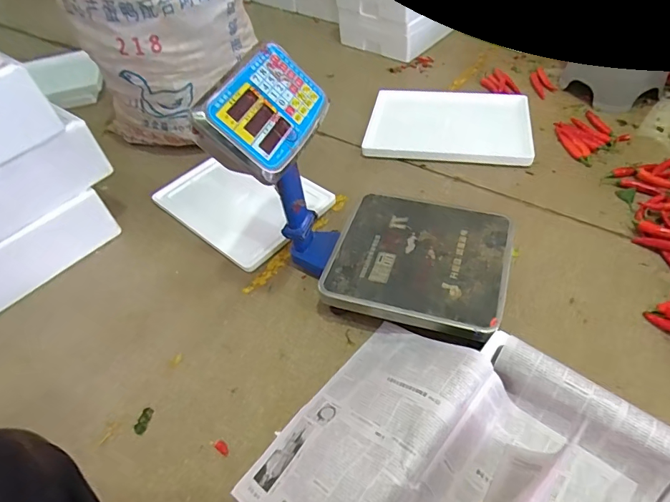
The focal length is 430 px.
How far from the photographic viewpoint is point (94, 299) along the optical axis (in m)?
0.97

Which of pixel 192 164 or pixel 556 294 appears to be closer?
pixel 556 294

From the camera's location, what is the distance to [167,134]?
1.20m

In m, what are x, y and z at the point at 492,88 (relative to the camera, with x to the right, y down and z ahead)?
(0.486, -0.500, 1.285)

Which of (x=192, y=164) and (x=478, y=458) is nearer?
(x=478, y=458)

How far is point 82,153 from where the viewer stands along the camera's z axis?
36.85 inches

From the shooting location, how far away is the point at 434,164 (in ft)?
3.74

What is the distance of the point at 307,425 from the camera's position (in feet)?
2.31

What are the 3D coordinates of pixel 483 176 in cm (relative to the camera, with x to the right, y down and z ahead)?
(38.1, -19.1, 107.2)

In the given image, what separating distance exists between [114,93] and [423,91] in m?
0.88

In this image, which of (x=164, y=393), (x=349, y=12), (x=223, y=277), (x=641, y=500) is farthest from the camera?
(x=349, y=12)

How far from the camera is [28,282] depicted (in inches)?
38.02

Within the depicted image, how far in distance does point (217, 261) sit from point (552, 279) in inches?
28.34

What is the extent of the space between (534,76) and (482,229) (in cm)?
78.5

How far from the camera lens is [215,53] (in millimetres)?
1061

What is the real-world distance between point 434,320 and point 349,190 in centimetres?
48.6

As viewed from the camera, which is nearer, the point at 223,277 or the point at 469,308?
the point at 469,308

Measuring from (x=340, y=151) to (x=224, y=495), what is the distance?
842 mm

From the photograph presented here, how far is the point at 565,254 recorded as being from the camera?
887 millimetres

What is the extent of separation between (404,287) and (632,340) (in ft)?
1.41

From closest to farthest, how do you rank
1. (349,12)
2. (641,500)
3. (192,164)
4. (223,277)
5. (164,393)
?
(641,500) → (164,393) → (223,277) → (192,164) → (349,12)

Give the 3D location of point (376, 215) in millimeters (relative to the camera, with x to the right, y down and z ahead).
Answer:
(90, -75, 903)

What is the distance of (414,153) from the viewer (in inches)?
45.29
